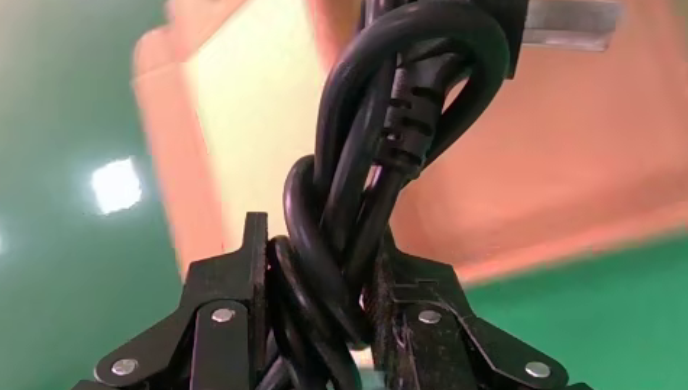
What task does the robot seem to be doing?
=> It seems to be moving a bundled black cable into or out of a cardboard box.
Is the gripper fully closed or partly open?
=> The gripper is partly open, with its jaws closed around something held between them.
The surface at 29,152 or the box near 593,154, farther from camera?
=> The surface at 29,152.
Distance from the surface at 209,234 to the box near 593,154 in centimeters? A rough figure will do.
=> Approximately 30cm.
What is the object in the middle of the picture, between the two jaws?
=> A bundled black power cord
